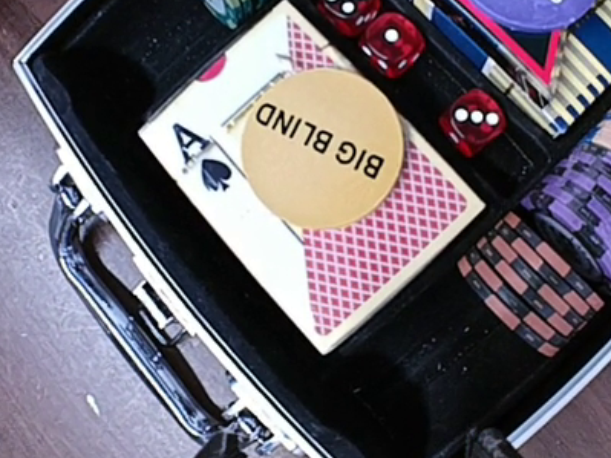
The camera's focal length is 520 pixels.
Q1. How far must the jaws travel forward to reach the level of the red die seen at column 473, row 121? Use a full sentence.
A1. The along-axis distance from the fingertips to the red die seen at column 473, row 121 works out to 3.4 inches.

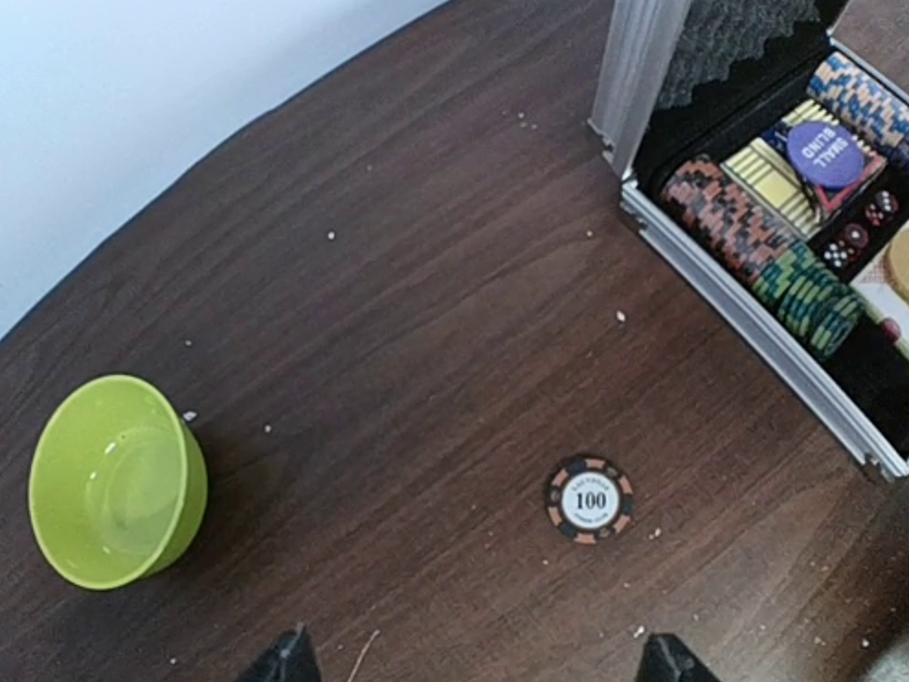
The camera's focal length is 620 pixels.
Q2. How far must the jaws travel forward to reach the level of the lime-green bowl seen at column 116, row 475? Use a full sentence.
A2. The along-axis distance from the fingertips to the lime-green bowl seen at column 116, row 475 works out to 7.6 inches.

